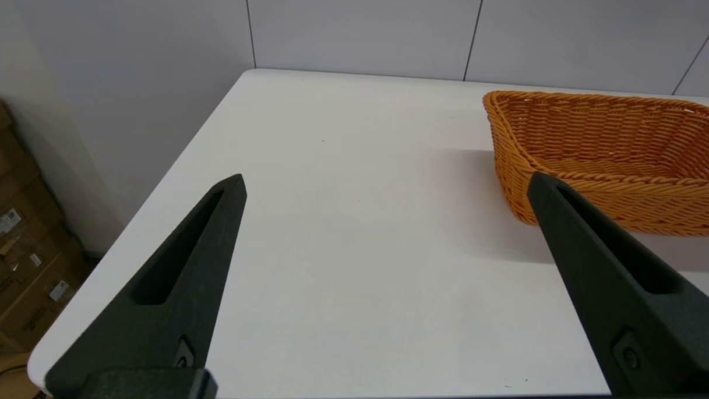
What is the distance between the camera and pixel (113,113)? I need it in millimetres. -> About 797 millimetres from the camera.
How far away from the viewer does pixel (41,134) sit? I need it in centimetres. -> Somewhere near 93.1 centimetres.
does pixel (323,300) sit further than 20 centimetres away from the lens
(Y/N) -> Y.
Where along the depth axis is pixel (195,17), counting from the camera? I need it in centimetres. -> Approximately 65.7 centimetres.
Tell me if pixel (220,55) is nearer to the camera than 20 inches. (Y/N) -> N.
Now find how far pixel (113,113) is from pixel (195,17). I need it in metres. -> Around 0.301 metres, point to point.
